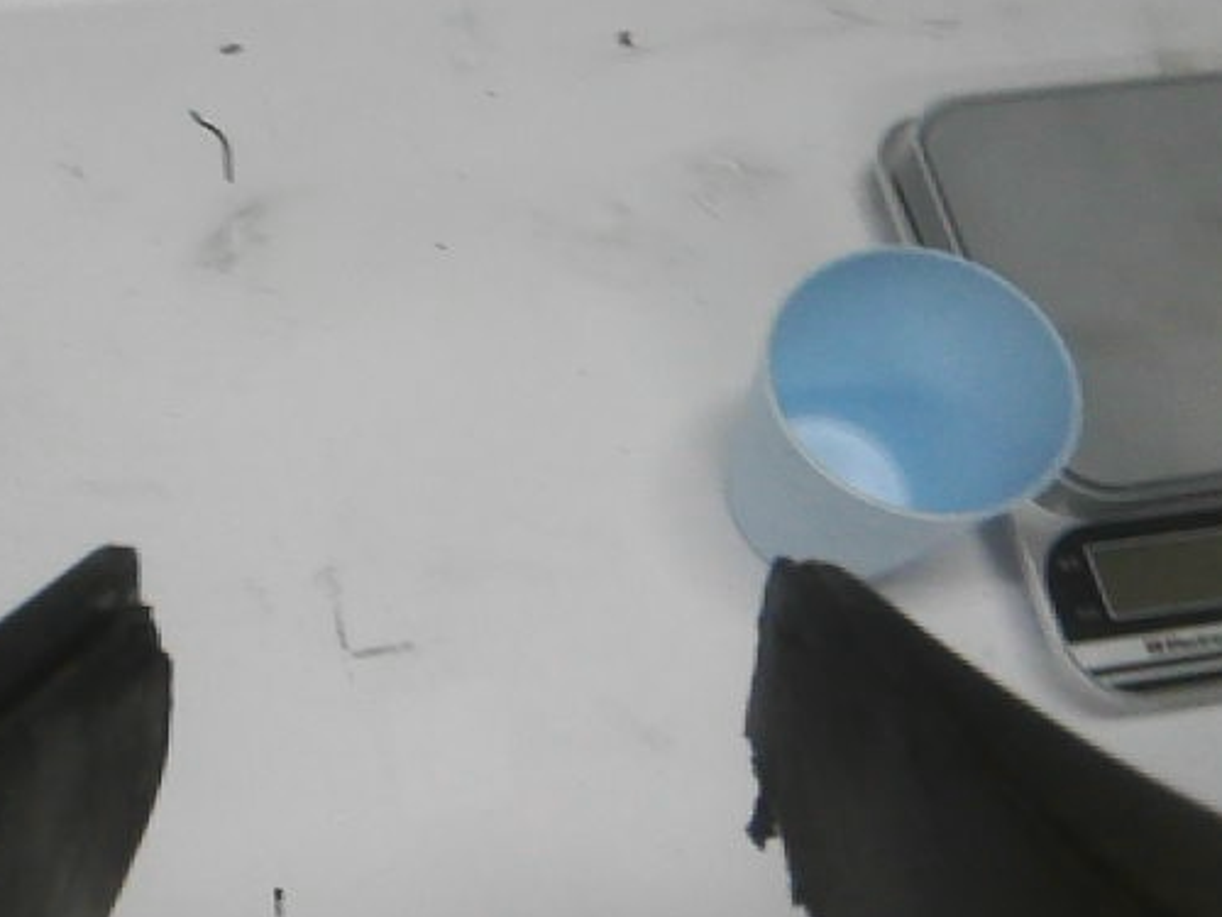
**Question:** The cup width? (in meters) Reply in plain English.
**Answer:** Just about 0.094 metres.

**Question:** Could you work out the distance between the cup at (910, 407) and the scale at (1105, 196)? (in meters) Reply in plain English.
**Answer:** About 0.093 metres.

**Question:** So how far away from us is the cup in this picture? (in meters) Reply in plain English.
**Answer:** Roughly 0.356 metres from the viewpoint.

